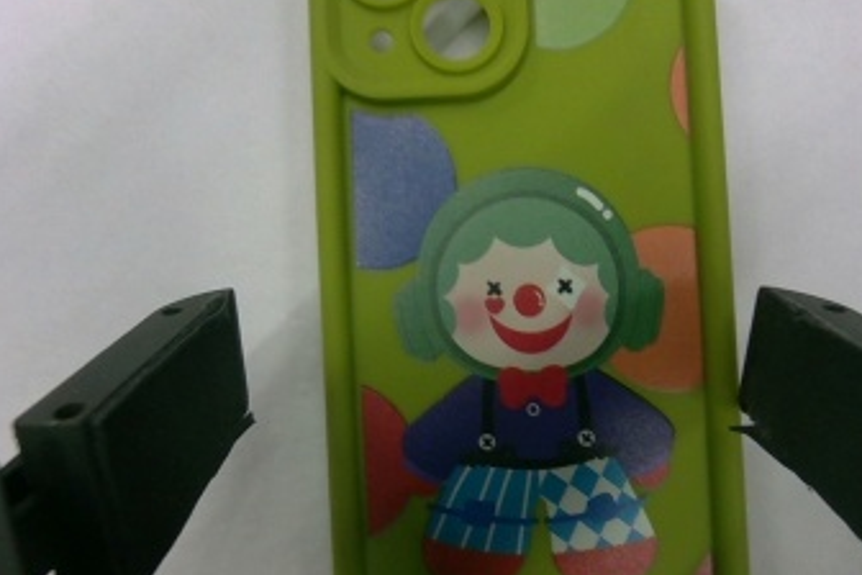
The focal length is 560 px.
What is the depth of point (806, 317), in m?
0.08
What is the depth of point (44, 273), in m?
0.12
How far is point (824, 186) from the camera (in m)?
0.12
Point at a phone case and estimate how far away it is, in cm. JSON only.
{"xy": [529, 340], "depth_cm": 10.6}
